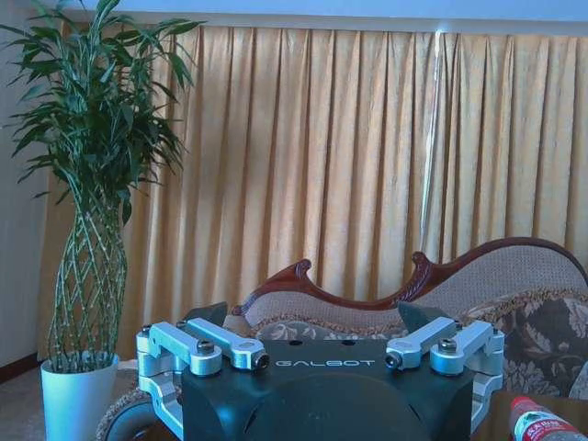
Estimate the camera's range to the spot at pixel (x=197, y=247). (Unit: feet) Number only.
7.9

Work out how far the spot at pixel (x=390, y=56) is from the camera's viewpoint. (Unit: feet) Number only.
7.6

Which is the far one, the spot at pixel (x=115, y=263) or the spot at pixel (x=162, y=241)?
spot at pixel (x=162, y=241)

